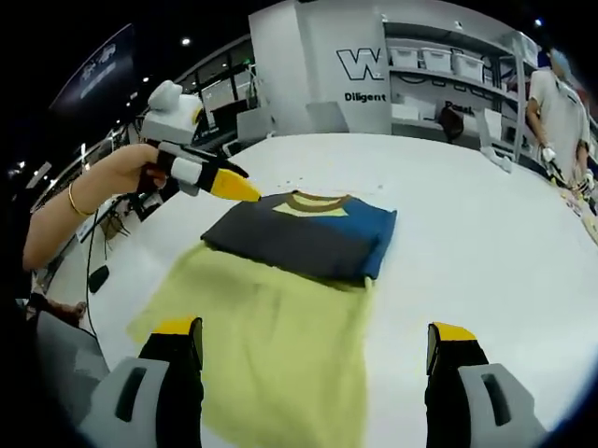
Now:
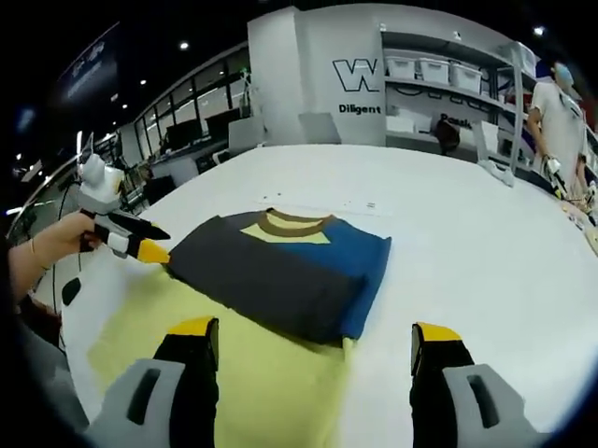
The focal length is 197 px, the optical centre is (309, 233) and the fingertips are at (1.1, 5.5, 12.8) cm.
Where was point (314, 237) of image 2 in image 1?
[335, 211]
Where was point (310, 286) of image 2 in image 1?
[336, 245]
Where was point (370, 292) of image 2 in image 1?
[382, 248]
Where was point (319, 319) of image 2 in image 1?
[345, 266]
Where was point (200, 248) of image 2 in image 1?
[237, 224]
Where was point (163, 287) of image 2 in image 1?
[204, 259]
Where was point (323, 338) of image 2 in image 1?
[349, 279]
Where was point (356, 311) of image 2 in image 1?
[372, 260]
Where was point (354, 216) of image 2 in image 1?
[366, 195]
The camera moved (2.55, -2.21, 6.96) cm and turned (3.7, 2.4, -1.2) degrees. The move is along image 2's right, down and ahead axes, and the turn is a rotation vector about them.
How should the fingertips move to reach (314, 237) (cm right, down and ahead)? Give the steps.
In image 1: (335, 211)
Lens distortion: small
Without the rotation = (335, 211) rotated by (-3.7, -2.4, 1.2) degrees = (327, 224)
Shift in x = 327 - 314 = 13 px
Pixels from centre = 327 - 309 = 18 px
Depth = (focal length · move right - pixels from centre · move ahead) / shift = (197 · 2.55 - 18 · 6.96) / 13 = (502.35 - 125.28) / 13 = 377.07 / 13 = 29.0 cm
Right of the camera = (x - centre x) · depth / focal length = (314 - 309) · 29.0 / 197 = 0.7 cm
Down from the camera = (y - centre y) · depth / focal length = (237 - 233) · 29.0 / 197 = 0.6 cm
From the fingertips = (right, down, depth) - fingertips = (0.7, 0.6, 29.0) - (1.1, 5.5, 12.8) = (-0.4, -4.9, 16.2) cm
If I closed now, would that point be between the fingertips? no
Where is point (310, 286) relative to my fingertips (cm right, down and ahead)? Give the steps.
In image 1: (336, 245)
Lens distortion: small
Without the rotation = (336, 245) rotated by (-3.7, -2.4, 1.2) degrees = (327, 258)
Shift in y = 258 - 286 = -28 px
Pixels from centre = 258 - 233 = 25 px
Depth = (focal length · move down - pixels from centre · move ahead) / shift = (197 · (-2.21) - 25 · 6.96) / (-28) = (-435.37 - 174) / (-28) = -609.37 / (-28) = 21.8 cm
Right of the camera = (x - centre x) · depth / focal length = (310 - 309) · 21.8 / 197 = 0.1 cm
Down from the camera = (y - centre y) · depth / focal length = (286 - 233) · 21.8 / 197 = 5.9 cm
From the fingertips = (right, down, depth) - fingertips = (0.1, 5.9, 21.8) - (1.1, 5.5, 12.8) = (-1.0, 0.4, 9.0) cm
If I closed now, would that point be between the fingertips? no
